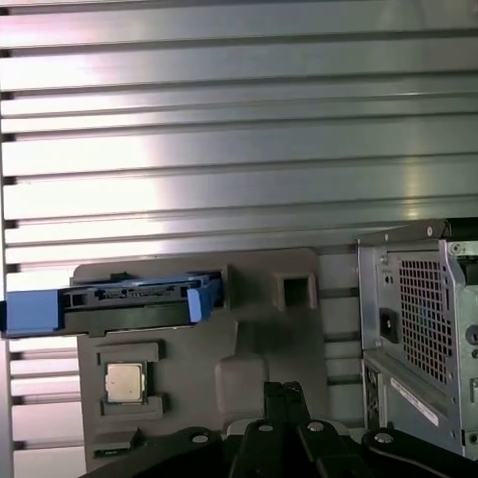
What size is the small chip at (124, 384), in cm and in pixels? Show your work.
Physical size ≈ 3.4 cm
Edge pixels: (124, 363), (124, 403)
Size in the image = 403 - 363 = 40 px
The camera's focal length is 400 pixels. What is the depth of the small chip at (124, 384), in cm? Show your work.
Distance = focal length · physical size / size in the image = 400 · 3.4 / 40 = 34.0 cm
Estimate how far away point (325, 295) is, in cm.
35.9
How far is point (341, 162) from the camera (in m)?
0.364
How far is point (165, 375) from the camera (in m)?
0.346
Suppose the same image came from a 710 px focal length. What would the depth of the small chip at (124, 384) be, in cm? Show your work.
Distance = focal length · physical size / size in the image = 710 · 3.4 / 40 = 60.4 cm
